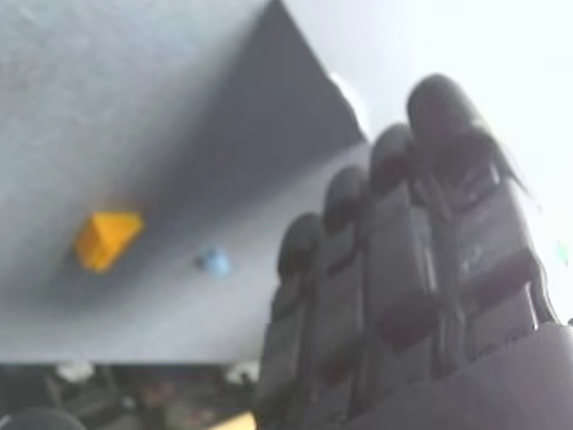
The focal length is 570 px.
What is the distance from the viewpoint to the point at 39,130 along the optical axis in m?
0.283

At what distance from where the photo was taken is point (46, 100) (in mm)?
270

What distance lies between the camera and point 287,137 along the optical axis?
0.386 meters

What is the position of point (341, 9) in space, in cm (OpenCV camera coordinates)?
(2.4, -8.7, 26.8)

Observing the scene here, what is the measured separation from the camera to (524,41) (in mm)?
233

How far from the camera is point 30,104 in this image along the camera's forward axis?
26.8 centimetres

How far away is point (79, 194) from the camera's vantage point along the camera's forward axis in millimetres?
338

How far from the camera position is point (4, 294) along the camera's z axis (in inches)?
15.15

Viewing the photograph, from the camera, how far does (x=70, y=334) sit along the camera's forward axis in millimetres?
480

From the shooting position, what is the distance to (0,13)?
22.8cm

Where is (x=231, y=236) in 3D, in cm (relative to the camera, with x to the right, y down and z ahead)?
(-4.5, 1.8, 47.3)

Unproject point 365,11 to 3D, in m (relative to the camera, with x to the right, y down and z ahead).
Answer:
(0.034, -0.084, 0.263)
